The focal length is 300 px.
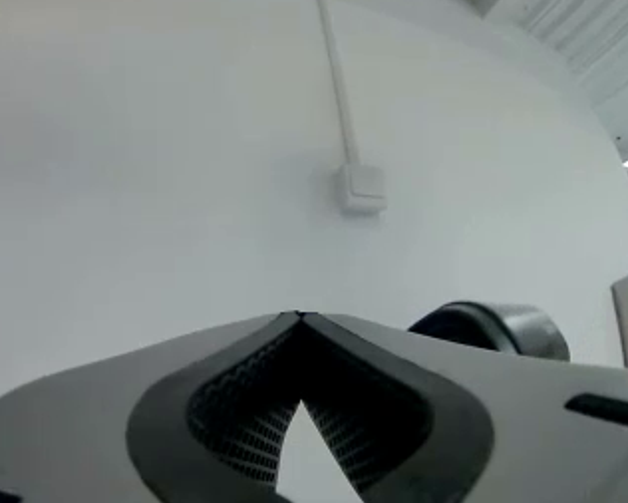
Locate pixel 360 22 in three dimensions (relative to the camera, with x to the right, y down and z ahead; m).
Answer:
(0.156, -0.691, 0.737)

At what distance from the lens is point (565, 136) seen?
40.14 inches

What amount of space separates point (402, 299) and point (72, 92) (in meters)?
0.75

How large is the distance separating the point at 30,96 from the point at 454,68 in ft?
3.88

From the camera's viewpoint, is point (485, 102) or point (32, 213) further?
point (485, 102)

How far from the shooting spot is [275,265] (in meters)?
0.50

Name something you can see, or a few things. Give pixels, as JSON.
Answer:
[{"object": "dryer", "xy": [491, 331]}]

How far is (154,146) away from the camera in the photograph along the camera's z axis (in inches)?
18.22

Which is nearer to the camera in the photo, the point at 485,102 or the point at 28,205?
the point at 28,205

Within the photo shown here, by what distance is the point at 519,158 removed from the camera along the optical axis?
825mm

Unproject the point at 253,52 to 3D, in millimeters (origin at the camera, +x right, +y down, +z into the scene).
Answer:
(-141, -450, 575)

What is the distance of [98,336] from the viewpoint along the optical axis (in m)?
0.39

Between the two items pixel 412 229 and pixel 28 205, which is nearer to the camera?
pixel 28 205

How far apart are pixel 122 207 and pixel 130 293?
5.35 inches

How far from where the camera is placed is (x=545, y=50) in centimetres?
134.1

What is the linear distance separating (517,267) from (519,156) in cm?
39.2

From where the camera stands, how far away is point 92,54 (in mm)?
441

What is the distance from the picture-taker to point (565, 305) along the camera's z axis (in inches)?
28.75
